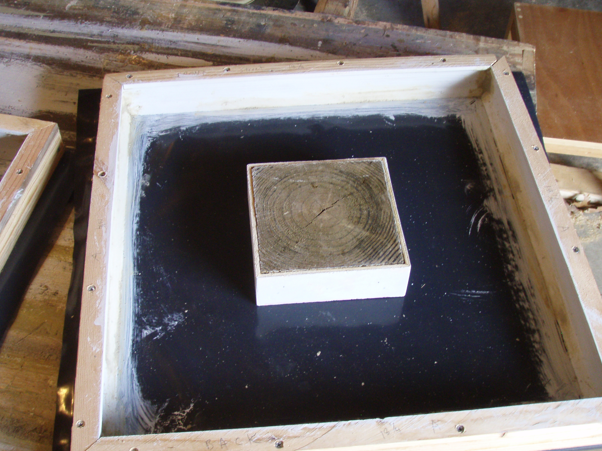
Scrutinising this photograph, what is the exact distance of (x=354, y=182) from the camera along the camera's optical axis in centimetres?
94

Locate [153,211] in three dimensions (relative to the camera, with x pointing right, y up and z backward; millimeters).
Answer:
(-283, 26, -1024)

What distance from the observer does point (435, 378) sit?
0.82 metres

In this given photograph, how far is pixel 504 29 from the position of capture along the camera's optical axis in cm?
262

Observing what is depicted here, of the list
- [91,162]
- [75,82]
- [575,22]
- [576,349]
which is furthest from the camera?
[575,22]

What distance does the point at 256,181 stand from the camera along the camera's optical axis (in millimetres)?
933

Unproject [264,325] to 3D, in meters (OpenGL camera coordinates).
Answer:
(-0.06, -0.17, -0.88)

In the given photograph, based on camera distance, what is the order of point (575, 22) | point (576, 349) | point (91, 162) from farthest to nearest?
point (575, 22)
point (91, 162)
point (576, 349)

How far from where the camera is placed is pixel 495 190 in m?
1.04

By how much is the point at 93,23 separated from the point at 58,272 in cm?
73

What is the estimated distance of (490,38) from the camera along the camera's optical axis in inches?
51.7

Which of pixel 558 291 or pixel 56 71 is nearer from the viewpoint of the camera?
pixel 558 291

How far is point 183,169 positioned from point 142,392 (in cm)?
47

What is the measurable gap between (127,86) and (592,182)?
5.59 feet

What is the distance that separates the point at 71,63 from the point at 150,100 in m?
0.33

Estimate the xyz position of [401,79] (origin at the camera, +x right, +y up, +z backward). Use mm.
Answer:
(215, 312, -1142)

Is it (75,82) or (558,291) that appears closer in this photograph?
(558,291)

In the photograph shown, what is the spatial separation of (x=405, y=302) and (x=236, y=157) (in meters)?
0.46

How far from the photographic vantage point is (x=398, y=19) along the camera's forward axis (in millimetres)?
2666

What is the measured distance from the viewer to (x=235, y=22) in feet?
4.55

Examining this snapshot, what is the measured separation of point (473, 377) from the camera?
82cm

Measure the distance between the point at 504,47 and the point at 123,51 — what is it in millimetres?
959
